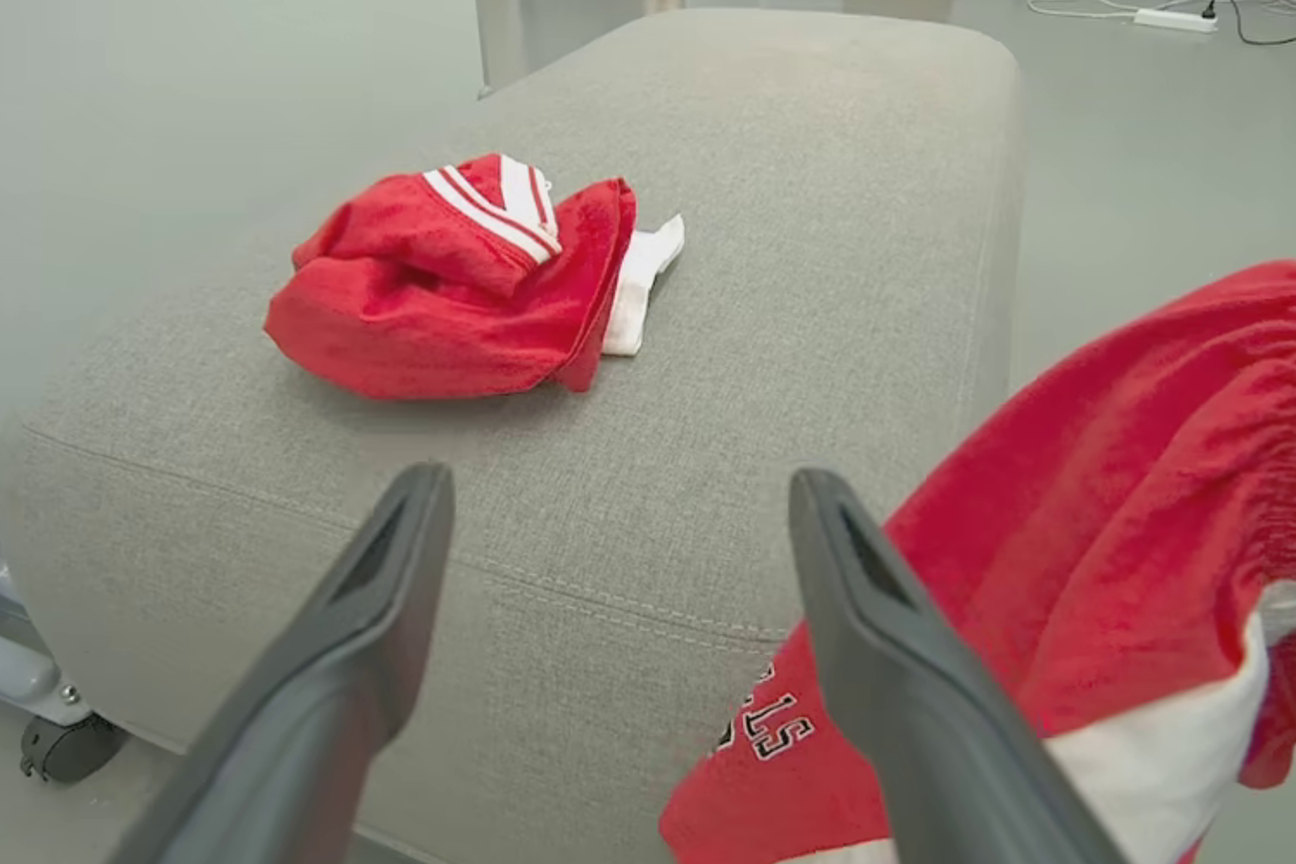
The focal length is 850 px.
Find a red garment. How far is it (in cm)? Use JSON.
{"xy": [444, 299], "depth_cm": 37.2}
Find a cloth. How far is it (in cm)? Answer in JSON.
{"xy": [1143, 541], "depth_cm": 16.8}
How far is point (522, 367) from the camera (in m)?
0.375
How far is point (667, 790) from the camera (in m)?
0.347
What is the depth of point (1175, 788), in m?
0.159
